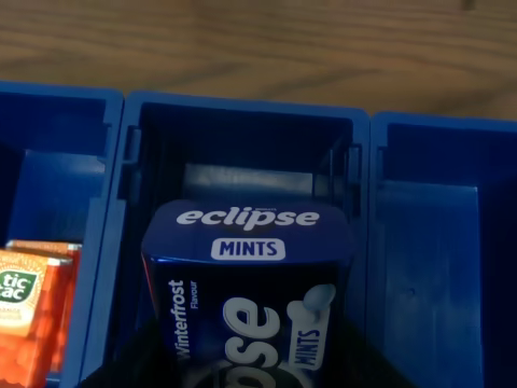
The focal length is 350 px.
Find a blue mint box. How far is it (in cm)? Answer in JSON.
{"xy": [248, 264], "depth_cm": 5.7}
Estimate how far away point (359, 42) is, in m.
0.240
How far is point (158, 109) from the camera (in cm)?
14.7
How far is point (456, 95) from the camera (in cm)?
23.3
